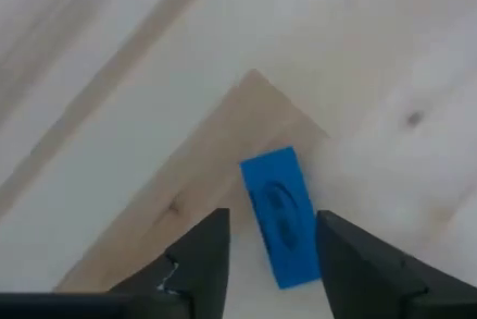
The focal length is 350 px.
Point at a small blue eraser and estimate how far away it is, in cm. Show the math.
Position in the image: (281, 217)
Endpoints: (265, 154), (306, 282)
Size in pixels = √((306 − 265)² + (282 − 154)²) = 134 px
Physical size ≈ 4.8 cm
Depth = focal length × physical size ÷ size in pixels = 350 × 4.8 ÷ 134 = 12.5 cm
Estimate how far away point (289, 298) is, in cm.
13.1
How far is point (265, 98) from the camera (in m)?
0.131
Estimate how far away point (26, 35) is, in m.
0.140
